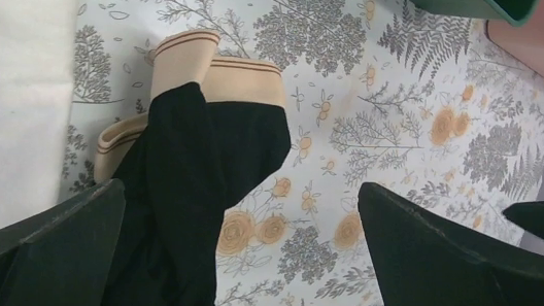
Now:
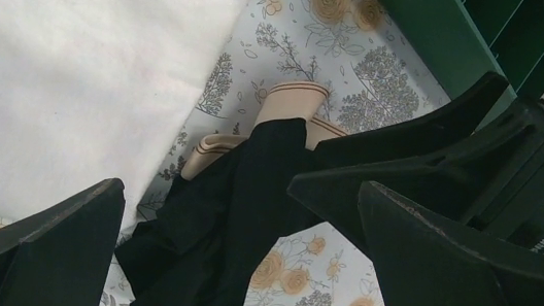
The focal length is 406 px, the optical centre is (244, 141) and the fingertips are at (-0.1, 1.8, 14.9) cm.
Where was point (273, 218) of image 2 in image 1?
[207, 199]
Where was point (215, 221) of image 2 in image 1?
[146, 224]
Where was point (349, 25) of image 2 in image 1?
out of view
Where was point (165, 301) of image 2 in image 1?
out of view
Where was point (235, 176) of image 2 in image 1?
[146, 172]
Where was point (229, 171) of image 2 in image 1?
[140, 168]
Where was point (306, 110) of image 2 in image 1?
[198, 68]
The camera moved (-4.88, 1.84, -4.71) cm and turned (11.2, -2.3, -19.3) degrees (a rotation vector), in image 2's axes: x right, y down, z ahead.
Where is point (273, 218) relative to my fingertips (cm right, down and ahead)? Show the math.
Same point in image 1: (207, 199)
Lens distortion: small
With the camera's turn undone = (207, 199) rotated by (-11.2, 2.3, 19.3) degrees = (190, 268)
Parallax in x = 190 - 273 = -83 px
Pixels from centre = 190 - 244 = -54 px
Depth = (focal length × move right - pixels from centre × move ahead) / parallax = (406 × (-4.88) - (-54) × (-4.71)) / (-83) = (-1981.28 - 254.34) / (-83) = -2235.62 / (-83) = 26.9 cm
Right of the camera = (x - centre x) × depth / focal length = (273 - 244) × 26.9 / 406 = 1.9 cm
Down from the camera = (y - centre y) × depth / focal length = (218 - 141) × 26.9 / 406 = 5.1 cm
Offset = (right, down, depth) - fingertips = (1.9, 5.1, 26.9) - (-0.1, 1.8, 14.9) = (2.0, 3.3, 12.0) cm
Is that point where the fingertips would close? no
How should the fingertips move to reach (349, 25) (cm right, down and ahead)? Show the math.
Same point in image 1: out of view, so can't triangulate
Depth ≈ 33.1 cm
Right of the camera ≈ 8.7 cm
Down from the camera ≈ -9.6 cm
Offset = (right, down, depth) - fingertips = (8.7, -9.6, 33.1) - (-0.1, 1.8, 14.9) = (8.8, -11.4, 18.2) cm
Is that point where the fingertips would close? no
